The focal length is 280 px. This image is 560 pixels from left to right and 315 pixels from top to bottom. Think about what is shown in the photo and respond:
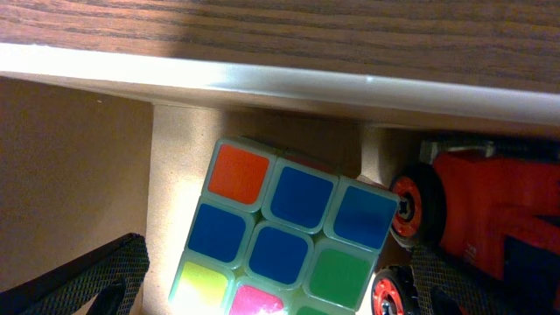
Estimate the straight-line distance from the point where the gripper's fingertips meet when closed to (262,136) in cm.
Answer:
6.5

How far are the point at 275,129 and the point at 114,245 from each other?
0.09 m

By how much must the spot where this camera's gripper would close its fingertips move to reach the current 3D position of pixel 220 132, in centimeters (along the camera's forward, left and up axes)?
(4.8, 2.8, 4.7)

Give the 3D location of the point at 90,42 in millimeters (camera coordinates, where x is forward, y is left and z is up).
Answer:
(143, 95, 58)

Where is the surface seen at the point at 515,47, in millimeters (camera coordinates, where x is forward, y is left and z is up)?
(127, -108, 49)

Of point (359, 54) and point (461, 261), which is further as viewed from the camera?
point (359, 54)

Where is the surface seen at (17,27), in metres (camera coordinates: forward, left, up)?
(0.145, 0.134, 0.066)

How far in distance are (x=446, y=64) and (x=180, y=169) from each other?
0.14m

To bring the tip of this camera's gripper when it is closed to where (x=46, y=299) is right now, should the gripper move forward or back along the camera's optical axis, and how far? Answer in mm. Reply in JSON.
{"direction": "back", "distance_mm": 36}

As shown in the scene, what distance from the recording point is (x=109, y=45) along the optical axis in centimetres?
14.2

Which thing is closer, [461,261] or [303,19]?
[461,261]

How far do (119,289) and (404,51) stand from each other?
5.73 inches

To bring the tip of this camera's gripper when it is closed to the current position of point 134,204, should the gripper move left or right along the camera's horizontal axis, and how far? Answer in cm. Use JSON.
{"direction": "left", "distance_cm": 7.2}

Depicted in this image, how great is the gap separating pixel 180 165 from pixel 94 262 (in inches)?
3.02

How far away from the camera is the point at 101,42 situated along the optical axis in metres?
0.14

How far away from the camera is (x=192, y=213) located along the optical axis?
0.480 ft

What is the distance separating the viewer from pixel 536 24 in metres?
0.13

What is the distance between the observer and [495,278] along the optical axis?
2.66 inches

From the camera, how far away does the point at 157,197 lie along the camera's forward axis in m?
0.15

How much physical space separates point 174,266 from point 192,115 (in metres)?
0.08

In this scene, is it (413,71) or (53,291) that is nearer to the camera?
(53,291)

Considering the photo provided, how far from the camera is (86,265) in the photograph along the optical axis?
0.07 metres

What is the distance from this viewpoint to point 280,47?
0.14 meters

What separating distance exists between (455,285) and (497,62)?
109 millimetres

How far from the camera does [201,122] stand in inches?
5.65
